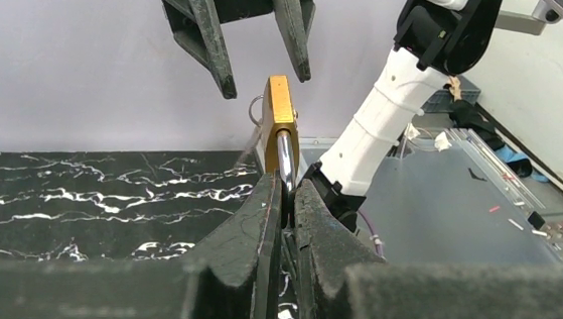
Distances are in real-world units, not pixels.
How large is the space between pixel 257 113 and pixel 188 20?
60.9 centimetres

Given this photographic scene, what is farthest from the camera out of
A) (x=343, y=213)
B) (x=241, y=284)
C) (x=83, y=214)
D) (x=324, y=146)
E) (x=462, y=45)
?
(x=324, y=146)

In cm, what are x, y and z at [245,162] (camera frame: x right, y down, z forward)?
(-6.7, 0.4, 81.6)

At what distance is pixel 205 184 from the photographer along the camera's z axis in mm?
749

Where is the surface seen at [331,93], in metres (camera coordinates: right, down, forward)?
(0.100, -0.131, 0.856)

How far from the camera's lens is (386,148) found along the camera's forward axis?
1.818 ft

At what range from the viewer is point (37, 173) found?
69.2cm

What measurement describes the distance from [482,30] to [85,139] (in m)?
0.65

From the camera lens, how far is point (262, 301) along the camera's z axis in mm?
62

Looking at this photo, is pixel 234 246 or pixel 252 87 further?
pixel 252 87

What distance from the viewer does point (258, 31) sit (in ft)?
2.38

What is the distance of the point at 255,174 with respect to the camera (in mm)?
794

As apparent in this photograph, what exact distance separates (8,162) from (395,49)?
2.012 feet

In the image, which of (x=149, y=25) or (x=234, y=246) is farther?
(x=149, y=25)

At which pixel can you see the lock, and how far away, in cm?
[281,121], 16.5 cm

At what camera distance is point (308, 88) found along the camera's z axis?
83.6cm

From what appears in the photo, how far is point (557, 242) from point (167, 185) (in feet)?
2.36

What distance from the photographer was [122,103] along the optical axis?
0.74m
